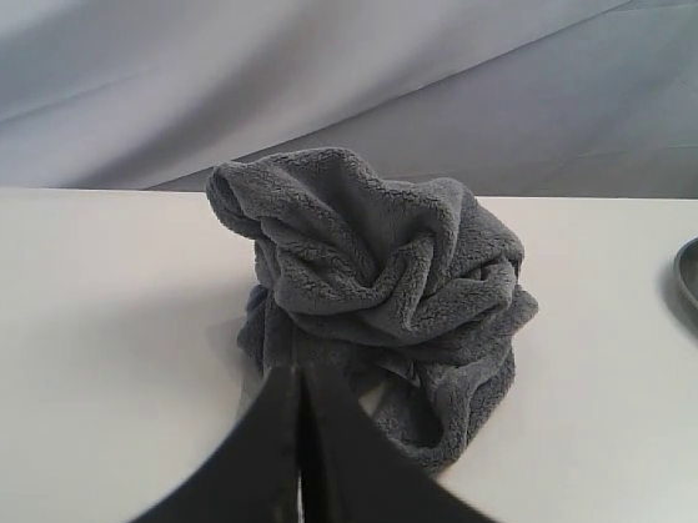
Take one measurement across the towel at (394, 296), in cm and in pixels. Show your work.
Real size ~ 25.3 cm
Opposite edges: (208, 181), (514, 371)
Size in pixels = sqrt((514 - 208)**2 + (371 - 181)**2) = 360 px
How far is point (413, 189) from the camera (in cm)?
38.7
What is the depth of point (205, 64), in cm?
106.7
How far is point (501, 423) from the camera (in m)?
0.387
